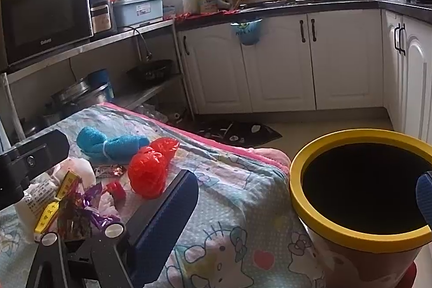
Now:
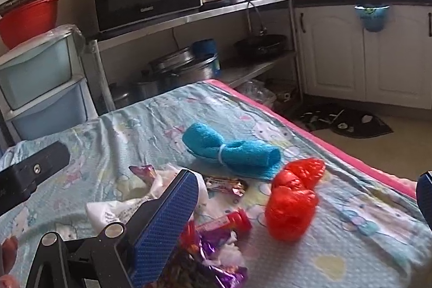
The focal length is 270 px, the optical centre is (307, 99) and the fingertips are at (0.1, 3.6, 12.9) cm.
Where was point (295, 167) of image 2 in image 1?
[154, 144]
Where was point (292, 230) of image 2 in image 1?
[149, 185]
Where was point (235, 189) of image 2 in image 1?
[115, 172]
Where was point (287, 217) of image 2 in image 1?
[142, 173]
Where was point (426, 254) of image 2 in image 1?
[258, 195]
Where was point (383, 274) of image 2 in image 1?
[221, 212]
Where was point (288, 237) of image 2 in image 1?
[148, 192]
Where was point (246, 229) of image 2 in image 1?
[121, 195]
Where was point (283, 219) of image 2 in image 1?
[139, 174]
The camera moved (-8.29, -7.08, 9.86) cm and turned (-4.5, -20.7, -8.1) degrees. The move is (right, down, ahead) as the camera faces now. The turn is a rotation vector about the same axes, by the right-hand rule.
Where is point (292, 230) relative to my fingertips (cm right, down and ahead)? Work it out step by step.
Match in image 1: (149, 185)
Lens distortion: large, but it mostly cancels out here
Without the rotation = (149, 185) rotated by (4.5, 20.7, 8.1) degrees = (255, 139)
Parallax in y = 139 − 230 = -91 px
Pixels from centre = 139 − 99 = 40 px
Depth = (focal length × move down − pixels from centre × move ahead) / parallax = (270 × (-7.08) − 40 × 9.86) / (-91) = (-1911.6 − 394.4) / (-91) = -2306 / (-91) = 25.3 cm
Right of the camera ≈ -1.6 cm
Down from the camera ≈ 13.4 cm
Offset = (right, down, depth) − fingertips = (-1.6, 13.4, 25.3) − (0.1, 3.6, 12.9) = (-1.7, 9.8, 12.4) cm
Is that point where the fingertips would close? no
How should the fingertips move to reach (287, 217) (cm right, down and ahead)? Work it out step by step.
Match in image 1: (142, 173)
Lens distortion: large, but it mostly cancels out here
Without the rotation = (142, 173) rotated by (4.5, 20.7, 8.1) degrees = (251, 128)
Parallax in y = 128 − 217 = -89 px
Pixels from centre = 128 − 99 = 29 px
Depth = (focal length × move down − pixels from centre × move ahead) / parallax = (270 × (-7.08) − 29 × 9.86) / (-89) = (-1911.6 − 285.94) / (-89) = -2197.54 / (-89) = 24.7 cm
Right of the camera ≈ -2.0 cm
Down from the camera ≈ 11.6 cm
Offset = (right, down, depth) − fingertips = (-2.0, 11.6, 24.7) − (0.1, 3.6, 12.9) = (-2.1, 8.0, 11.8) cm
Is that point where the fingertips would close? no
